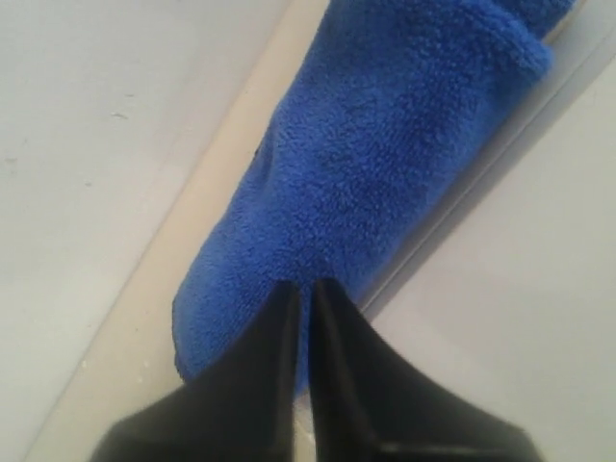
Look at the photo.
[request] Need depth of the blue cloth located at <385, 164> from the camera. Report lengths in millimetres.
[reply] approximately 118 millimetres
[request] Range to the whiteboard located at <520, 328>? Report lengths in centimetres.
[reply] approximately 12.9 centimetres
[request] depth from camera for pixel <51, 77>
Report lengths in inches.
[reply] approximately 6.8 inches
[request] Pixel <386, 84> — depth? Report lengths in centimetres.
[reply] approximately 11.7 centimetres
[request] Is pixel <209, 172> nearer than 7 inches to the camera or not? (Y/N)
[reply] N
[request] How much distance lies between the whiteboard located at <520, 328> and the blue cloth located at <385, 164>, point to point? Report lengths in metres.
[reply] approximately 0.059 metres
